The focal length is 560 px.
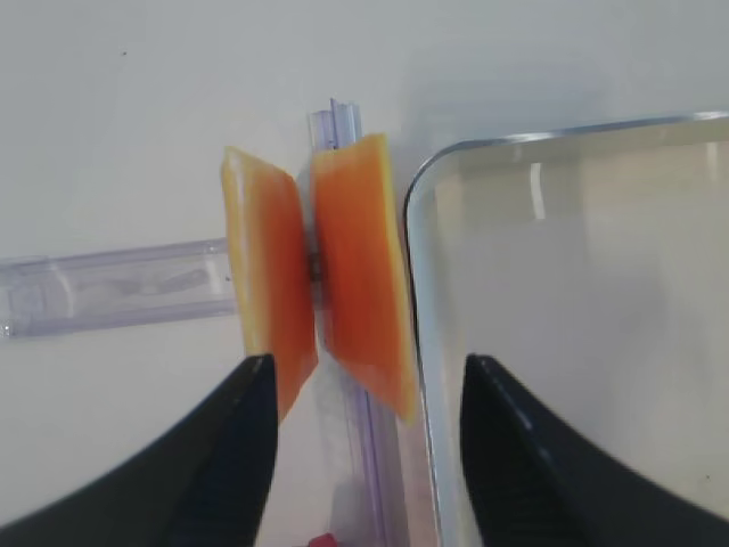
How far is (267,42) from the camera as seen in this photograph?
9.69 inches

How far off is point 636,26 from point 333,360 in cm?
19.5

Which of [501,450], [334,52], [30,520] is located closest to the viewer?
[30,520]

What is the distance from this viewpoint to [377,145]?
0.16m

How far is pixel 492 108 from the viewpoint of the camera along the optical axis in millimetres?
243

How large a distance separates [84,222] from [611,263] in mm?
239

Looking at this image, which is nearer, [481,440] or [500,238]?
[481,440]

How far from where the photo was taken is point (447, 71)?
24.3 cm

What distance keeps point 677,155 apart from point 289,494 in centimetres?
23.1

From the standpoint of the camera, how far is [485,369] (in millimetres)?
108

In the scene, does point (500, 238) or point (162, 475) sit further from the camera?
point (500, 238)

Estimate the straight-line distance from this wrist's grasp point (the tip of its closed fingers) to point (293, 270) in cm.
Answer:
9.8

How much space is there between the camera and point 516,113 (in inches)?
9.56

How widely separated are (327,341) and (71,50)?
17.4 cm

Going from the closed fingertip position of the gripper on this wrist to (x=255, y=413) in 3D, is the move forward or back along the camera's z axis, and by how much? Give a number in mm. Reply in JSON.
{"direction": "back", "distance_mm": 23}

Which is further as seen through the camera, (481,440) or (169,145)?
(169,145)

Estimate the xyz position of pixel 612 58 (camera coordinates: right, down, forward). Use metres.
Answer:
(0.104, -0.080, 0.238)

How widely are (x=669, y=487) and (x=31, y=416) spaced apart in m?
0.30

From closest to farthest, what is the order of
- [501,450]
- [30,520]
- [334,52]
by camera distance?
[30,520] < [501,450] < [334,52]

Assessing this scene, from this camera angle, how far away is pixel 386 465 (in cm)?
25.9

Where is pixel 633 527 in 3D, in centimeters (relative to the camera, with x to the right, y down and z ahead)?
(2.9, 3.0, 6.1)

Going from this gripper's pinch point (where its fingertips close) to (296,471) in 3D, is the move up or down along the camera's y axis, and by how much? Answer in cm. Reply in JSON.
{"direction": "down", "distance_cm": 7.6}

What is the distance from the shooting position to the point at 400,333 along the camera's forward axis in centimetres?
16.4

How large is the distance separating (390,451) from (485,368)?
0.17 meters

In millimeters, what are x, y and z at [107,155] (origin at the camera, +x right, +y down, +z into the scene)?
(-118, -43, 256)

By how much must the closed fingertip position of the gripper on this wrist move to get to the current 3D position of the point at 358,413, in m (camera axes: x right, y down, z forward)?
(-0.005, 0.048, 0.138)

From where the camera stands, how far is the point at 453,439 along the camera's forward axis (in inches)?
9.99
